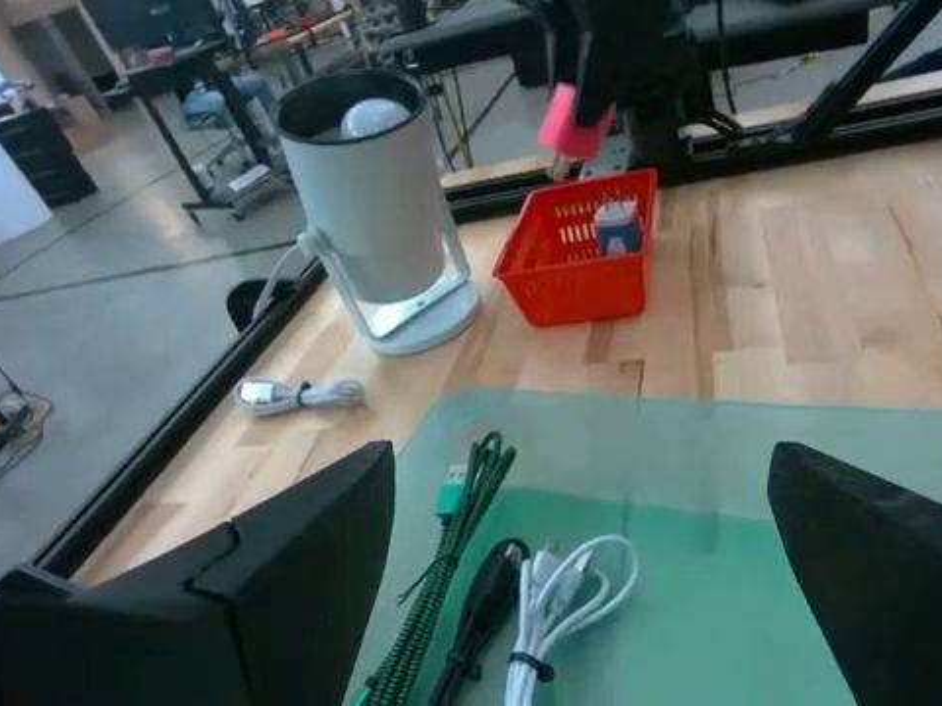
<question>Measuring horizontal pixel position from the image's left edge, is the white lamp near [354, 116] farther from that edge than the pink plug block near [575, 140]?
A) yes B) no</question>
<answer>B</answer>
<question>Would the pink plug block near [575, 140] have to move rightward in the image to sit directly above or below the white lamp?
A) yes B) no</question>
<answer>B</answer>
